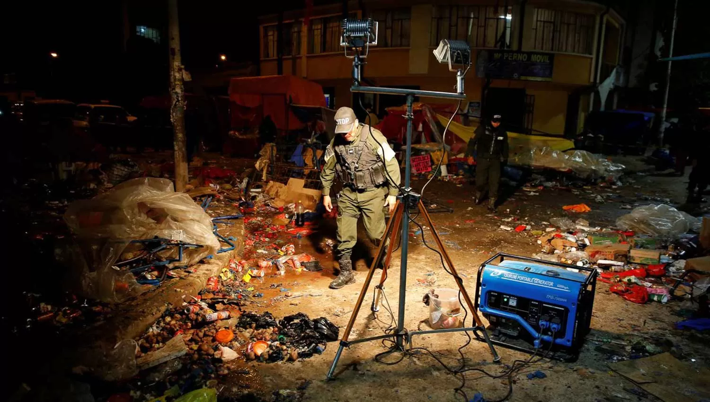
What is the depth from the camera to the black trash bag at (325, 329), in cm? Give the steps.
Edges: (313, 319), (337, 339)
Actual size parallel to the image plane ≈ 26.7 cm
Size in pixels = √((337 − 313)² + (339 − 319)²) = 31 px
Focal length ≈ 440 px
Depth = focal length × actual size / size in pixels = 440 × 26.7 / 31 = 379.0 cm
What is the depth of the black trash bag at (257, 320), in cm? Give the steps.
Edges: (236, 324), (277, 323)
Actual size parallel to the image plane ≈ 36.5 cm
Size in pixels = √((277 − 236)² + (324 − 323)²) = 41 px
Depth = focal length × actual size / size in pixels = 440 × 36.5 / 41 = 391.7 cm
